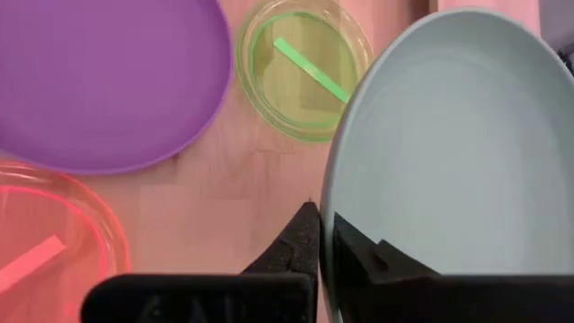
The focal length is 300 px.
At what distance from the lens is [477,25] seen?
135mm

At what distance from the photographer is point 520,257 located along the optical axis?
0.525ft

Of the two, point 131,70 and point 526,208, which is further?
point 131,70

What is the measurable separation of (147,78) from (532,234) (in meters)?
0.284

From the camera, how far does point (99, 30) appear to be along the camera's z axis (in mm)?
229

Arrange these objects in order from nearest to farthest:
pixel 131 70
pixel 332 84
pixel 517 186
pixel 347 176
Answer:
pixel 347 176, pixel 517 186, pixel 131 70, pixel 332 84

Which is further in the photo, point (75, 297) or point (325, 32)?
point (325, 32)

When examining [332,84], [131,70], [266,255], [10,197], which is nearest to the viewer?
[266,255]

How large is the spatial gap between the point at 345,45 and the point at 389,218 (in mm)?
251

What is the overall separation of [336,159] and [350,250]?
3.7 centimetres

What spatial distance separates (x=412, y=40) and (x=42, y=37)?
0.249 m

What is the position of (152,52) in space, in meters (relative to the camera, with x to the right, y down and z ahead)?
(-0.111, -0.090, 0.244)

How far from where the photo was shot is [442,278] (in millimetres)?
36

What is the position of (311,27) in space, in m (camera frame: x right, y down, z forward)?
(0.026, -0.141, 0.313)

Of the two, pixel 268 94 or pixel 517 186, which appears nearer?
pixel 517 186

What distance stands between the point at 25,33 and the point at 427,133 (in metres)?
0.273

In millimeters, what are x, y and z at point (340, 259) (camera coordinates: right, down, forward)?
(14, 26, 79)

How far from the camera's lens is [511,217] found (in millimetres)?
161

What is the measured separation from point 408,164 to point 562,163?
0.342 feet

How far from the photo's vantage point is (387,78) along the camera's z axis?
0.412 feet

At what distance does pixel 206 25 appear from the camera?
25.2 cm

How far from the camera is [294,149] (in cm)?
29.3

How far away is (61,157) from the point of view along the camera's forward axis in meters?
0.196
